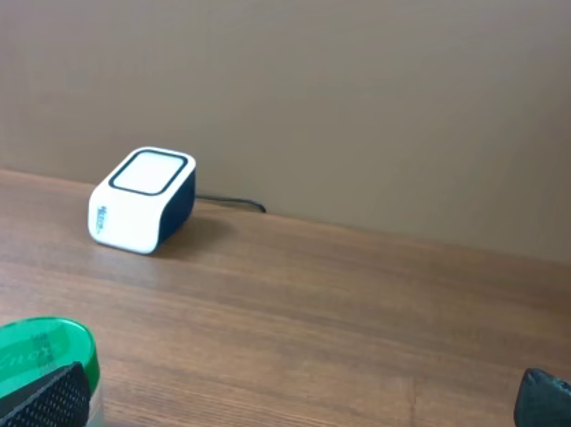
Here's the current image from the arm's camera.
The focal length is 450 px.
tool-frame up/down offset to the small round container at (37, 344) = down 8.5 cm
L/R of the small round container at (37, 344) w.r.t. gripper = left
